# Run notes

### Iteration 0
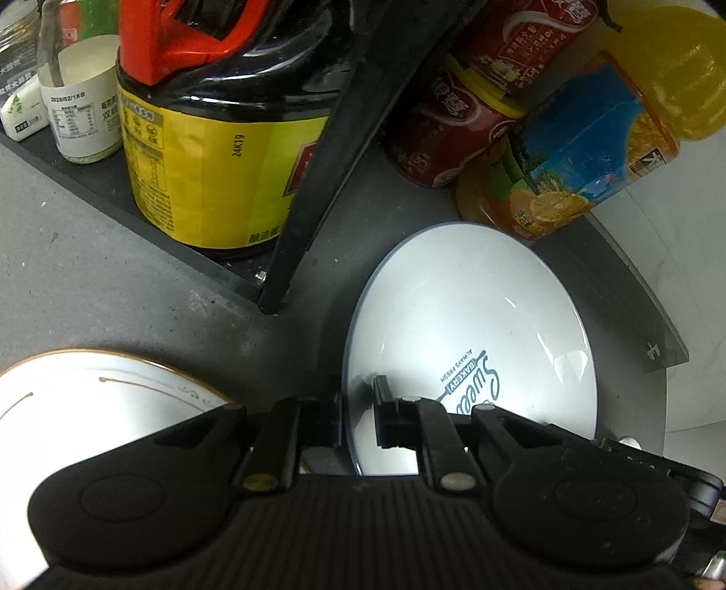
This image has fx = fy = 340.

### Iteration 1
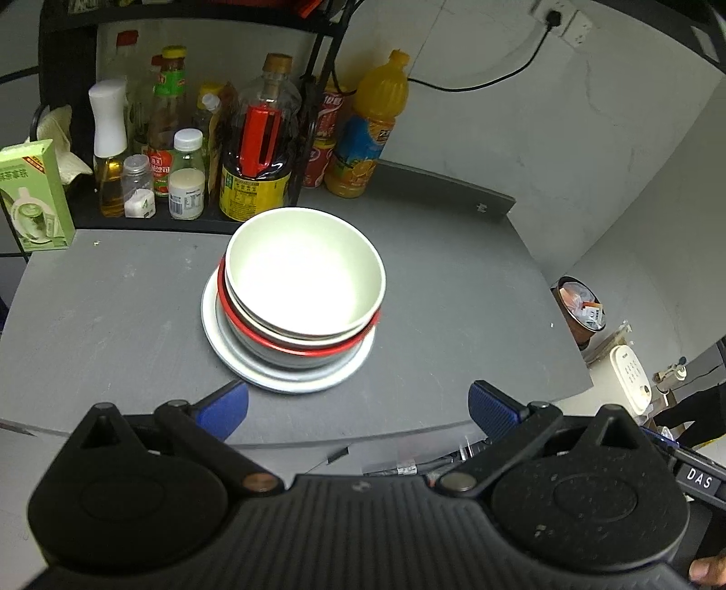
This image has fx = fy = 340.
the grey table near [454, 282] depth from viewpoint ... 53 cm
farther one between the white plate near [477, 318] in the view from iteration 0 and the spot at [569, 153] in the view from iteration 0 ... The white plate near [477, 318] in the view from iteration 0
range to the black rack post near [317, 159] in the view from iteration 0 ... 6 cm
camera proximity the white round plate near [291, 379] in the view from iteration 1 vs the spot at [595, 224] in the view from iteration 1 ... The white round plate near [291, 379] in the view from iteration 1
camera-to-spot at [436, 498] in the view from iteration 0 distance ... 6 cm
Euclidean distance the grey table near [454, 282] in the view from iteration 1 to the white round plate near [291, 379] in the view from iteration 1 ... 33 cm
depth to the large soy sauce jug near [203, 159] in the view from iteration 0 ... 8 cm
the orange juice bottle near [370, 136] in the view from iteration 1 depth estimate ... 47 cm
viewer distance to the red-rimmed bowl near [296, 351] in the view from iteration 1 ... 27 cm
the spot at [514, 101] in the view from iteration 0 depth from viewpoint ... 15 cm
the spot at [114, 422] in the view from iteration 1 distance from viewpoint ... 7 cm
